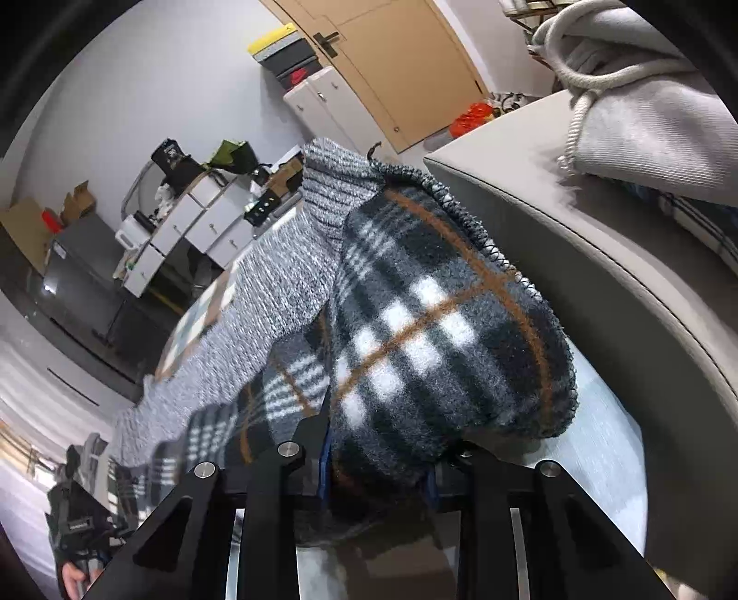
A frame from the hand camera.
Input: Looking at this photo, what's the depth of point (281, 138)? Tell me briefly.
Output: Roughly 1449mm from the viewpoint.
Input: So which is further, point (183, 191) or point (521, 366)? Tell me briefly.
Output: The farther one is point (183, 191).
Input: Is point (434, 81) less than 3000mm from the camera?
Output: yes
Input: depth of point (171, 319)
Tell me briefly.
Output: It's roughly 1660mm from the lens.
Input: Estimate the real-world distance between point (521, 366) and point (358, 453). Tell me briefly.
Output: About 51mm, straight-line.
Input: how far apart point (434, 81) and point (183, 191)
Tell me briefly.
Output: About 1656mm apart.
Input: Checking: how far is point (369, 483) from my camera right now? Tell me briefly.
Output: It's 74mm away.
